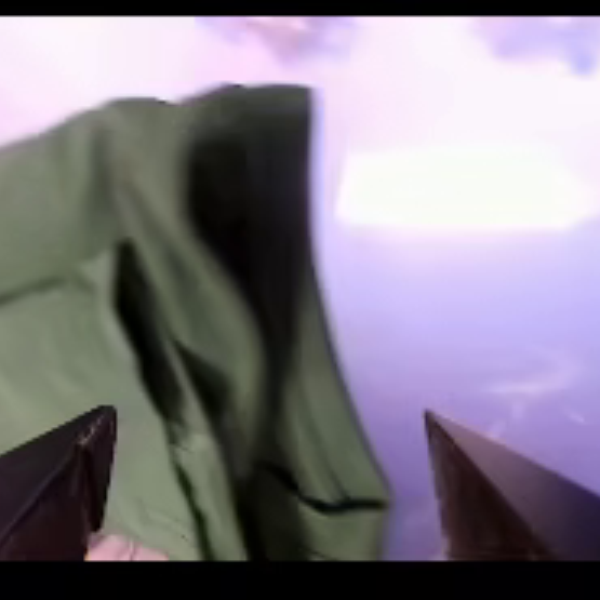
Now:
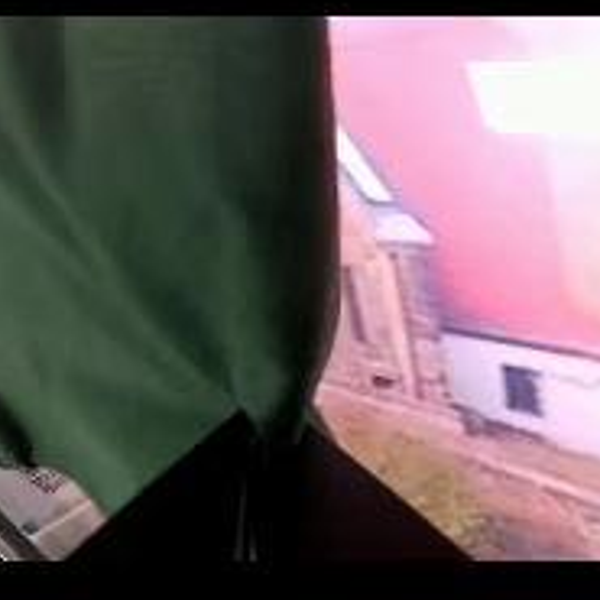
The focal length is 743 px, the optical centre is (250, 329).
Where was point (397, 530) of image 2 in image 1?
on the gripper
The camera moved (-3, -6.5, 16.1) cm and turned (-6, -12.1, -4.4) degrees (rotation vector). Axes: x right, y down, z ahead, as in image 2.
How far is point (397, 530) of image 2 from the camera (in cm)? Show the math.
Same point in image 1: it moves with the camera, so can't triangulate
Depth by eye ≈ 12.9 cm
